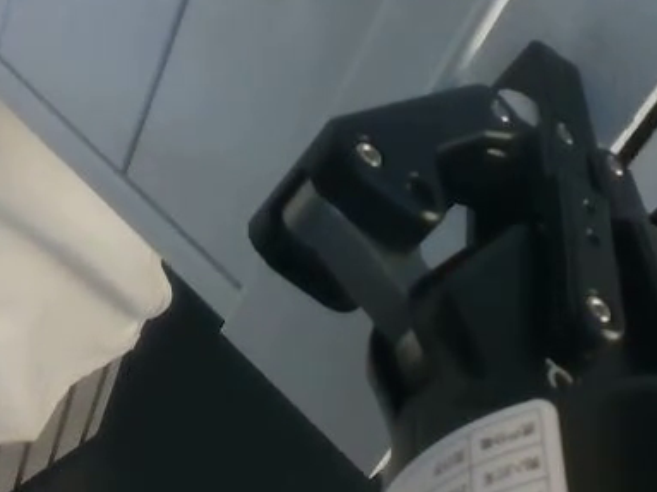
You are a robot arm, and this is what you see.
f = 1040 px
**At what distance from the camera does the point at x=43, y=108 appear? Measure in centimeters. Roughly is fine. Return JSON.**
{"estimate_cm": 43}

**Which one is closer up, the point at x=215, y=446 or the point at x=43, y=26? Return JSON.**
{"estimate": "point at x=43, y=26"}

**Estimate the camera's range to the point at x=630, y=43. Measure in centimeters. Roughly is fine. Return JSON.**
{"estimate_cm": 24}

